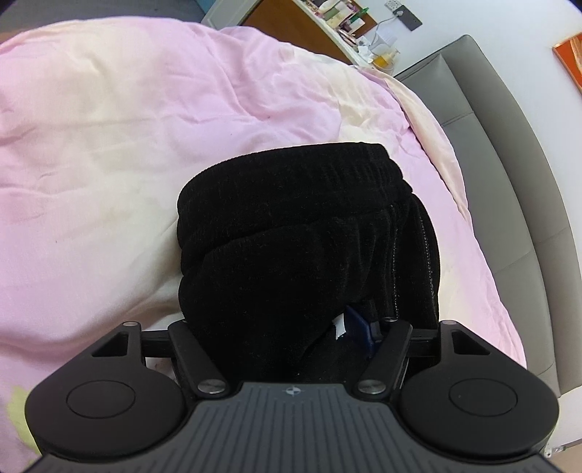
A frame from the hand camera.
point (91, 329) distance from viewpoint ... 4.6 inches
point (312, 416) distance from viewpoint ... 2.0 inches
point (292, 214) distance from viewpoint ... 5.2 inches
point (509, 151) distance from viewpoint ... 32.3 inches
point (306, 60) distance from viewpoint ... 15.8 inches
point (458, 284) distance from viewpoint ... 20.9 inches
